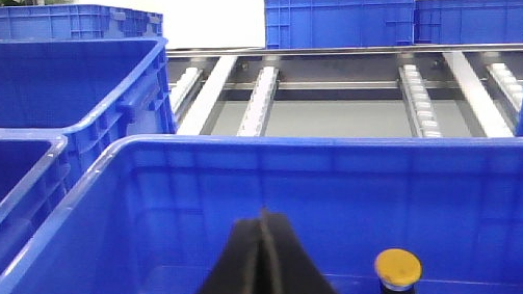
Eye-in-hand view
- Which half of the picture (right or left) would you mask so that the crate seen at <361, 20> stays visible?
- left
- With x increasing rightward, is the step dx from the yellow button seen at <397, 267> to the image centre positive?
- no
